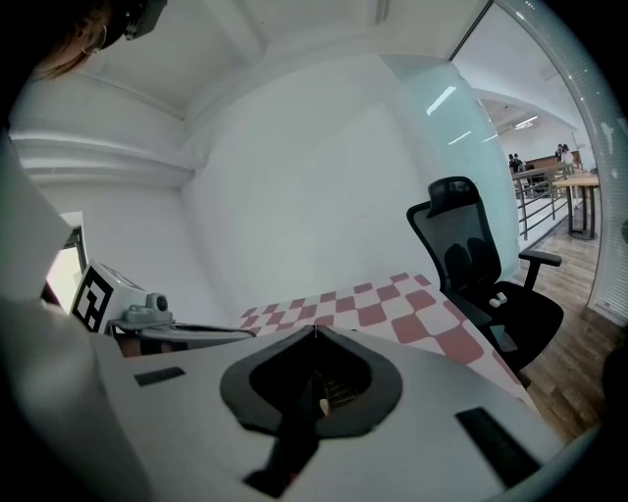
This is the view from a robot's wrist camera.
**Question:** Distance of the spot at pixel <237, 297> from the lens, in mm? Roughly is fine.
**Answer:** around 1341 millimeters

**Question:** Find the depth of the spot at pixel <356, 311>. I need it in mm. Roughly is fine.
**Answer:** around 412 millimeters

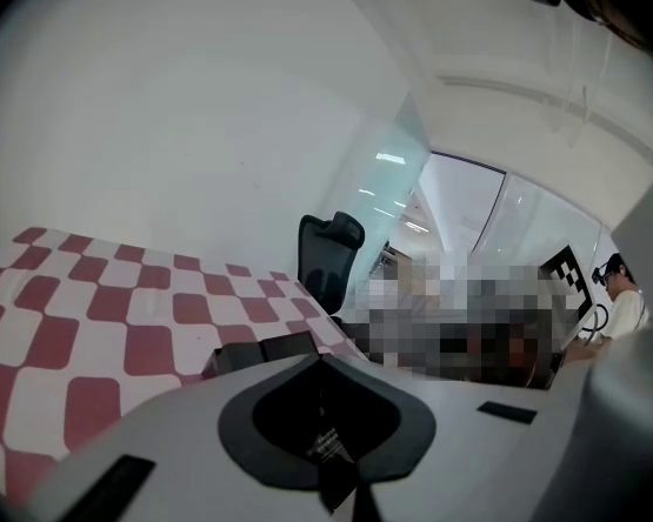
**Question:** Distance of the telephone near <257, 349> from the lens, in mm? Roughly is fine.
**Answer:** around 153 millimeters

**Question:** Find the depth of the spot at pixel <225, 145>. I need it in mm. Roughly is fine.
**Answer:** around 712 millimeters

